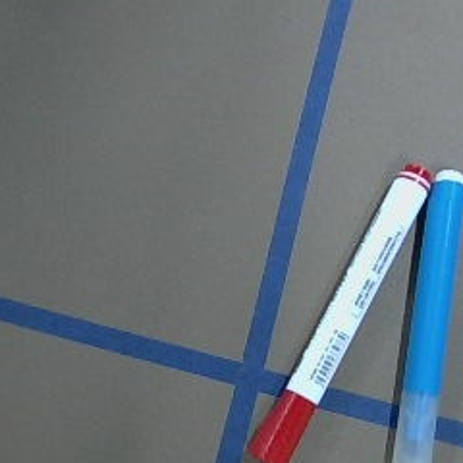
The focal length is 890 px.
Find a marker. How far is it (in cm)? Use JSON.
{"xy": [278, 436], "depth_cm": 36.2}
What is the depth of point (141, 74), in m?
0.417
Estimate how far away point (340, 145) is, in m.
0.404
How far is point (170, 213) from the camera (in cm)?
40.0
